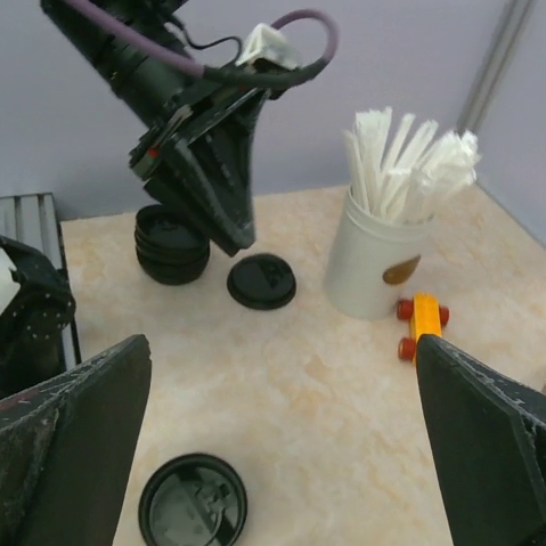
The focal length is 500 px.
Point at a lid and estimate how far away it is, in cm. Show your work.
Location: (194, 495)
Edge pixels: (140, 500), (246, 500)
Size in the image = 246 - 140 = 106 px
Actual size ≈ 9.1 cm
Depth = focal length × actual size / size in the image = 500 × 9.1 / 106 = 42.9 cm
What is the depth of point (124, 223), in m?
0.687
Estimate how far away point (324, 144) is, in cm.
84.0
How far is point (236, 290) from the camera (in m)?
0.617
